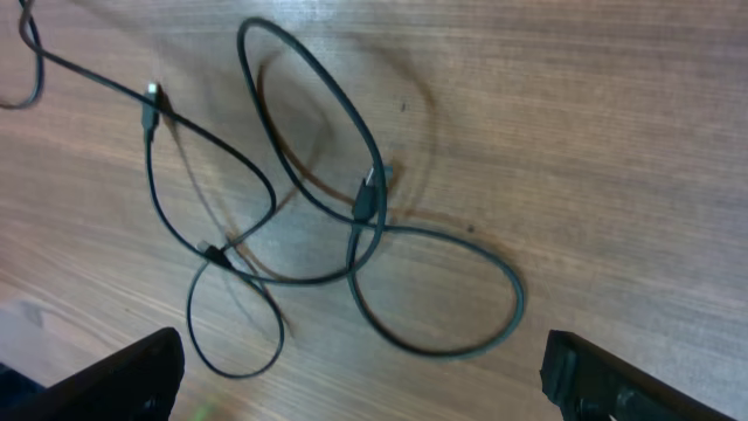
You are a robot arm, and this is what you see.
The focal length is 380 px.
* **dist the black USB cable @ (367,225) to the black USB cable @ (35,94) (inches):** 12.2
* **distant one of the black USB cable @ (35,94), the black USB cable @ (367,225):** black USB cable @ (35,94)
